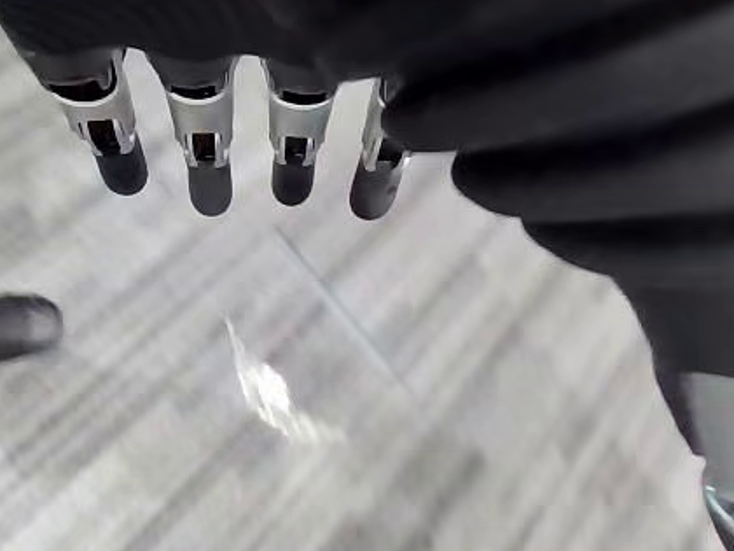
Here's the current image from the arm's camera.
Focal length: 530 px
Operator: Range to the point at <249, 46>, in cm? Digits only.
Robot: 8
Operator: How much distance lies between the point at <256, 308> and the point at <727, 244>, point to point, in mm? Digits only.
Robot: 594
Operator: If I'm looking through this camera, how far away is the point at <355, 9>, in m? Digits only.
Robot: 0.06
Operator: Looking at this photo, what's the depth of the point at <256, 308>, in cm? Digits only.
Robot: 65
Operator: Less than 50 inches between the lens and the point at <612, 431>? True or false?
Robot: True
